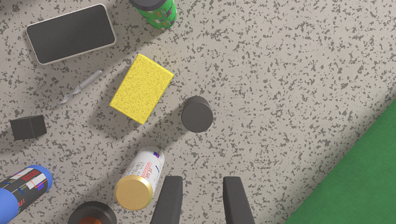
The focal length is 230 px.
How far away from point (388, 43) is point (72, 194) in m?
0.66

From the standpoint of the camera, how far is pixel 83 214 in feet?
1.44

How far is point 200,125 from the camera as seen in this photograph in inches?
13.66

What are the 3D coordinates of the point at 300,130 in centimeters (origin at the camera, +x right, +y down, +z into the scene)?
(19.6, 3.4, 43.8)

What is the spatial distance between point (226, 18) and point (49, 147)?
1.335 ft

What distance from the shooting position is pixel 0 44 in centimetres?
40.0

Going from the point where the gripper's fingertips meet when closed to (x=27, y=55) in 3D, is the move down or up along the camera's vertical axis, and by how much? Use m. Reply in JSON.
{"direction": "up", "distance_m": 0.148}

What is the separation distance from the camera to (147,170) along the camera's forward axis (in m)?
0.33

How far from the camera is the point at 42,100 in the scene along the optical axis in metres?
0.42

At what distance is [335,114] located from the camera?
43.4 centimetres

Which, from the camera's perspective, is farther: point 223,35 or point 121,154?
point 121,154

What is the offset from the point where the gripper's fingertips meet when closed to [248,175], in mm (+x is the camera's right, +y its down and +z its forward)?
(97, 77, 307)

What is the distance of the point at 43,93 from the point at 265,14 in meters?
0.42

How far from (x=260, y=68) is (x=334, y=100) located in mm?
154

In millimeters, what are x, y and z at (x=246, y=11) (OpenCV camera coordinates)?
(85, -176, 399)

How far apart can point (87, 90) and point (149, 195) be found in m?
0.23

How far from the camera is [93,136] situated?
1.418 ft

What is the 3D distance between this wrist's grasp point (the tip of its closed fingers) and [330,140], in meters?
0.39

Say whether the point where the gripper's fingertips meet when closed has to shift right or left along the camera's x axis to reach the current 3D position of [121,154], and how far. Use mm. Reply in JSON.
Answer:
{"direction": "left", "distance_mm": 150}

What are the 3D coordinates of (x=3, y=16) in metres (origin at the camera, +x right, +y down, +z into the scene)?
(-0.335, -0.163, 0.393)

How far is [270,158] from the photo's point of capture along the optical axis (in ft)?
1.47

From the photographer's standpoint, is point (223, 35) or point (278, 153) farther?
point (278, 153)

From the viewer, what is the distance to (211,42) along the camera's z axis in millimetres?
406

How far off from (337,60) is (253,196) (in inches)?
11.93
